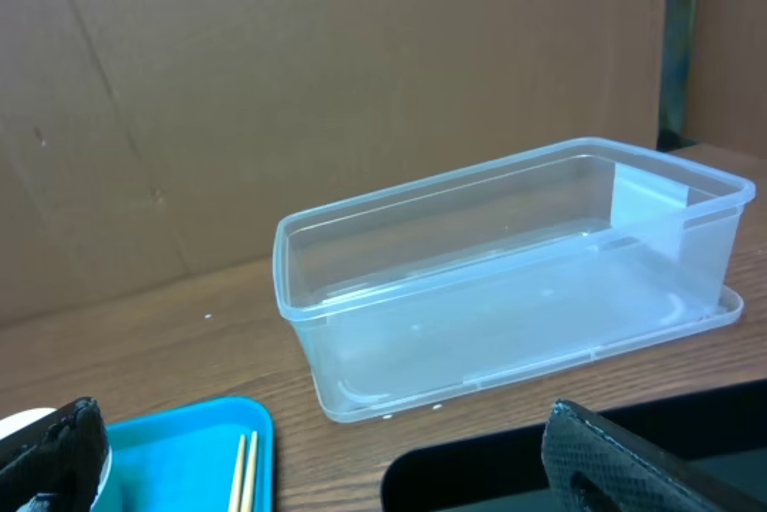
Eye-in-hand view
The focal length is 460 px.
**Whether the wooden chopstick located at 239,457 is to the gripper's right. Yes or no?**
no

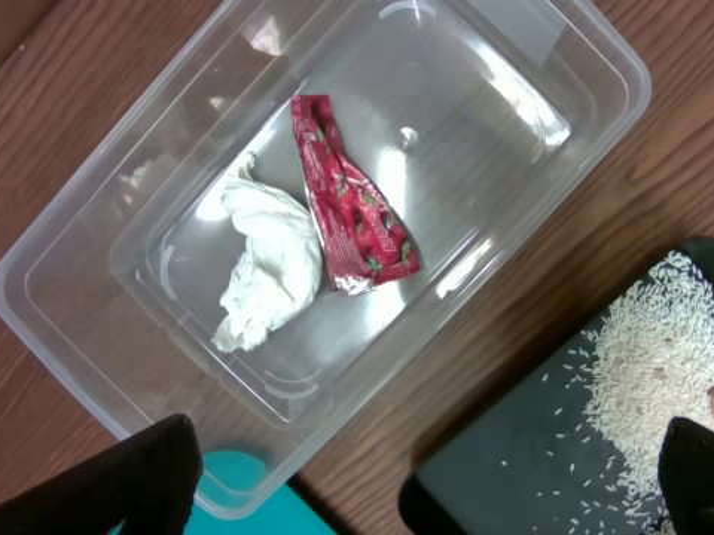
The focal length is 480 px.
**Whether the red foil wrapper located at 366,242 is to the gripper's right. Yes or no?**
no

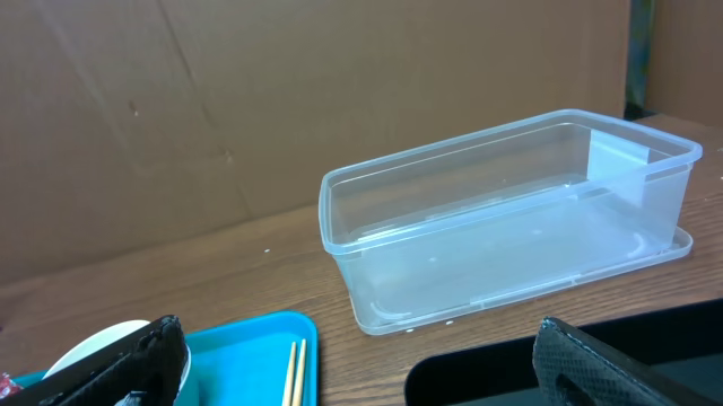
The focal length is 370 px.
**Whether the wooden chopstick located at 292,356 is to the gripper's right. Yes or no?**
no

